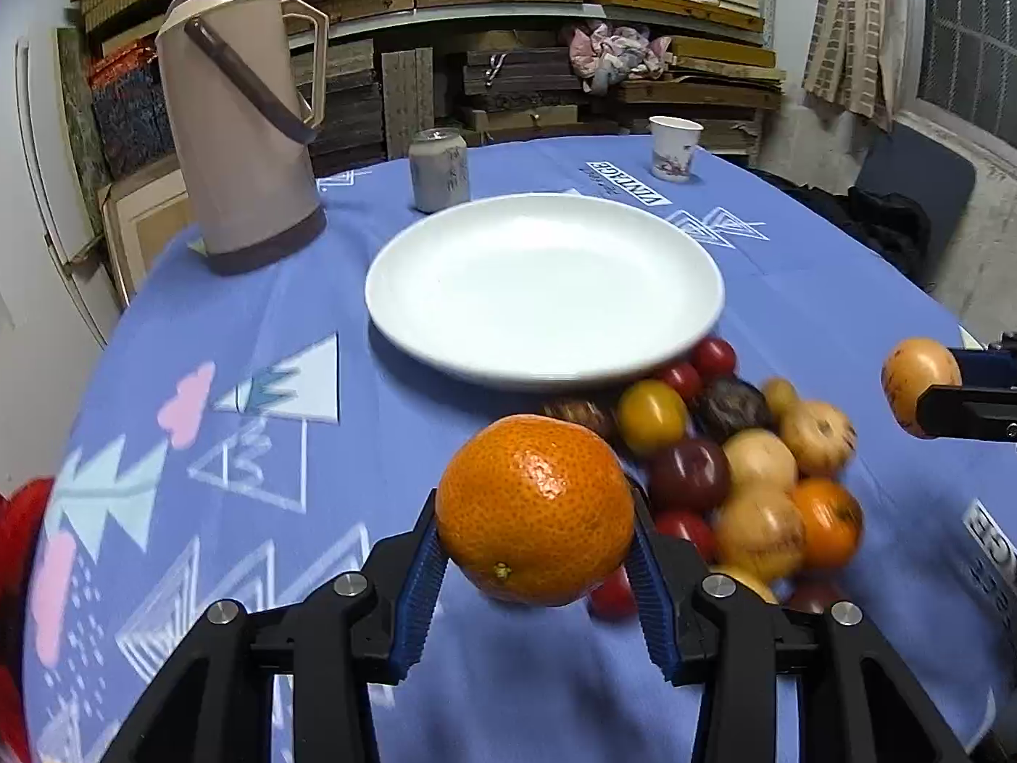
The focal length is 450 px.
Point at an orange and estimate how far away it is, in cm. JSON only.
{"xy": [830, 510], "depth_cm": 16.1}
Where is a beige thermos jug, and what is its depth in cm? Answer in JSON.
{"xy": [242, 124], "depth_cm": 30.6}
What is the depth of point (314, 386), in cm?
27.2
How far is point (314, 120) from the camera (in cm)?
38.4
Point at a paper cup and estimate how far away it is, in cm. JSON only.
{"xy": [673, 137], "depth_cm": 50.6}
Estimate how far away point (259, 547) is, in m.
0.19
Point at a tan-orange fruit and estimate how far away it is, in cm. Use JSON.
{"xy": [536, 510], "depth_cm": 8.6}
